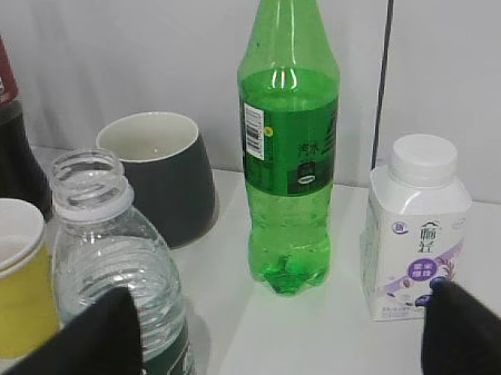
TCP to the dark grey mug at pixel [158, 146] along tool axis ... 0.339 meters.
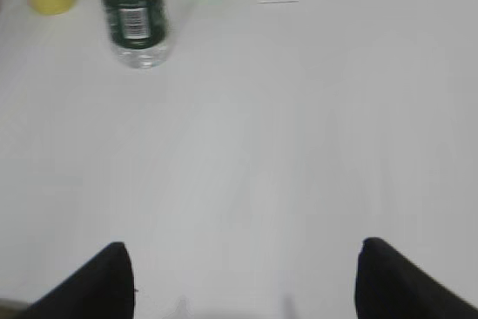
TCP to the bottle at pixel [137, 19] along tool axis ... 0.315 meters.
